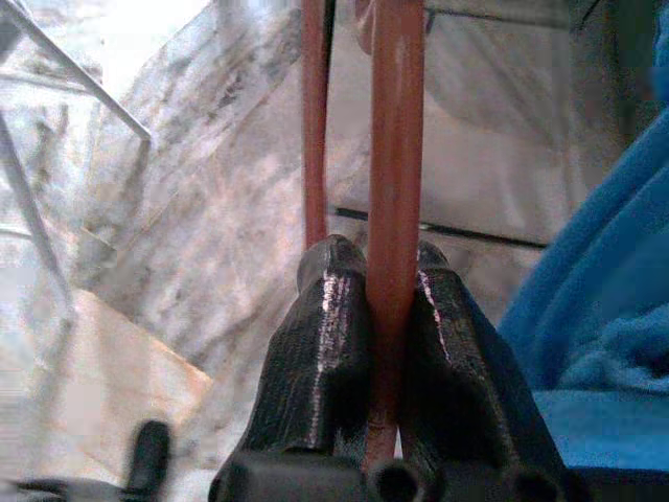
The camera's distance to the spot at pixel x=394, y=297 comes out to 68 mm.
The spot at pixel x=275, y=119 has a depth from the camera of 1000 mm.
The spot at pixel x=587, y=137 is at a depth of 1003 mm.
